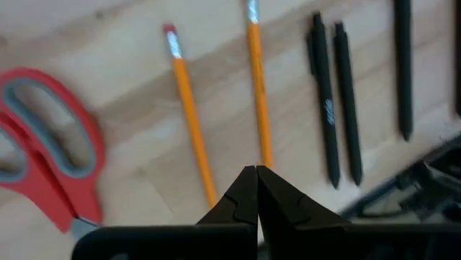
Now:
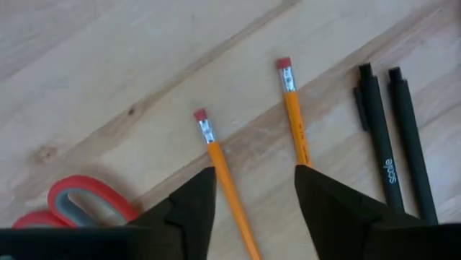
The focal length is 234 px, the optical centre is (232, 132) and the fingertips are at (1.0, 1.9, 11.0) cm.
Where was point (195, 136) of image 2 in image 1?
[161, 50]
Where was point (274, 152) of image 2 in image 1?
[234, 82]
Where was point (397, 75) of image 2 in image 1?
[341, 29]
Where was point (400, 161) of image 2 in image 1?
[337, 107]
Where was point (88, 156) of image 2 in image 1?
[45, 55]
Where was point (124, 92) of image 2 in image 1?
out of view
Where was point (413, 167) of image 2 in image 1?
[347, 114]
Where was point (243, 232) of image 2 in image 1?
[200, 159]
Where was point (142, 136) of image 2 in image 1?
[109, 43]
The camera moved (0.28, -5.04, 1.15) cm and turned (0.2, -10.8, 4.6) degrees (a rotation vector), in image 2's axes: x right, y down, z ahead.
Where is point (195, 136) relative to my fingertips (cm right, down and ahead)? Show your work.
In image 1: (161, 50)
Lens distortion: small
Corrected for the turn = (161, 50) rotated by (-0.2, 10.8, -4.6) degrees = (201, 58)
Parallax in y = 58 - 136 = -78 px
Pixels from centre = 58 - 132 = -74 px
Depth = (focal length * move down - pixels from centre * move ahead) / parallax = (234 * (-5.04) - (-74) * 1.15) / (-78) = (-1179.36 - (-85.1)) / (-78) = -1094.26 / (-78) = 14.0 cm
Right of the camera = (x - centre x) * depth / focal length = (195 - 232) * 14.0 / 234 = -2.2 cm
Down from the camera = (y - centre y) * depth / focal length = (136 - 132) * 14.0 / 234 = 0.2 cm
From the fingertips = (right, down, depth) - fingertips = (-2.2, 0.2, 14.0) - (1.0, 1.9, 11.0) = (-3.2, -1.7, 3.0) cm
Would the fingertips close on that exact spot? no
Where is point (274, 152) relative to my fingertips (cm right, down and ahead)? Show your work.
In image 1: (234, 82)
Lens distortion: small
Corrected for the turn = (234, 82) rotated by (-0.2, 10.8, -4.6) degrees = (275, 80)
Parallax in y = 80 - 152 = -72 px
Pixels from centre = 80 - 132 = -52 px
Depth = (focal length * move down - pixels from centre * move ahead) / parallax = (234 * (-5.04) - (-52) * 1.15) / (-72) = (-1179.36 - (-59.8)) / (-72) = -1119.56 / (-72) = 15.5 cm
Right of the camera = (x - centre x) * depth / focal length = (274 - 232) * 15.5 / 234 = 2.8 cm
Down from the camera = (y - centre y) * depth / focal length = (152 - 132) * 15.5 / 234 = 1.3 cm
From the fingertips = (right, down, depth) - fingertips = (2.8, 1.3, 15.5) - (1.0, 1.9, 11.0) = (1.8, -0.6, 4.5) cm
Would the fingertips close on that exact spot? no
